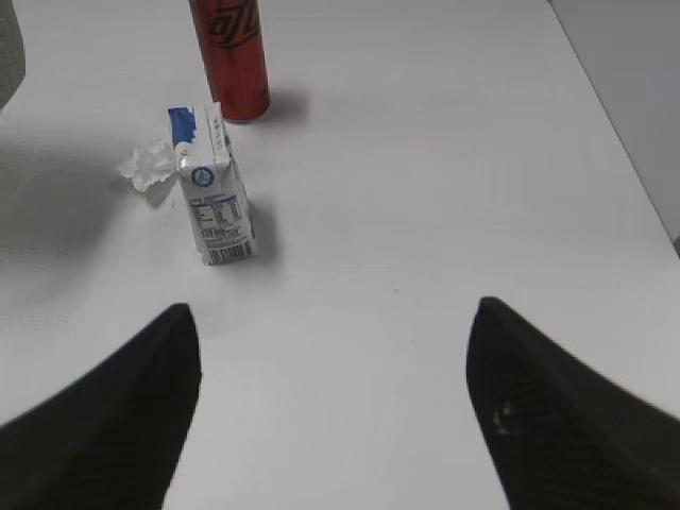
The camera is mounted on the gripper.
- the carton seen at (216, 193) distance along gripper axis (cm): 21.8
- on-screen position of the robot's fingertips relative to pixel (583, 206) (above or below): below
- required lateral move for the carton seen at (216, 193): left
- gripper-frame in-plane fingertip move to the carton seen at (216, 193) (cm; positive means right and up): (-7.4, -4.1)
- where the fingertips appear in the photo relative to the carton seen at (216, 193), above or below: below
